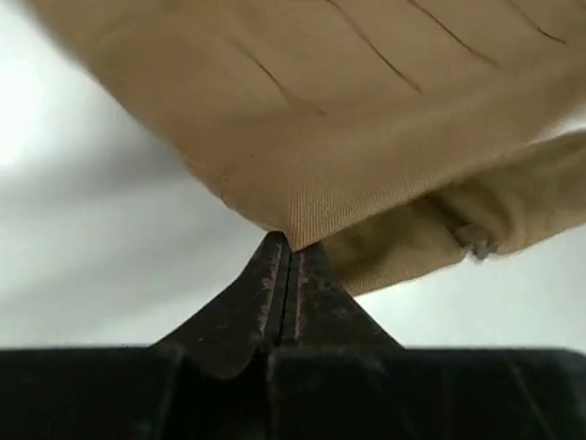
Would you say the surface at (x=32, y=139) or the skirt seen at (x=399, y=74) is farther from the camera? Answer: the skirt seen at (x=399, y=74)
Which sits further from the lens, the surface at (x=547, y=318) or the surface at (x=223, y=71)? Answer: the surface at (x=547, y=318)
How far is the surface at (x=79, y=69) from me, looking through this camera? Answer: 21.7 cm
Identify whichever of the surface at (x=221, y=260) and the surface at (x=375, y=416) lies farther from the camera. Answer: the surface at (x=221, y=260)
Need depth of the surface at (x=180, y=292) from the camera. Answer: 23.9 cm
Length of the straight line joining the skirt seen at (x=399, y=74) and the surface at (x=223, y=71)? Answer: 8.3 cm
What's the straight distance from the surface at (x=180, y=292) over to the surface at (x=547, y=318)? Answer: 21.2 cm
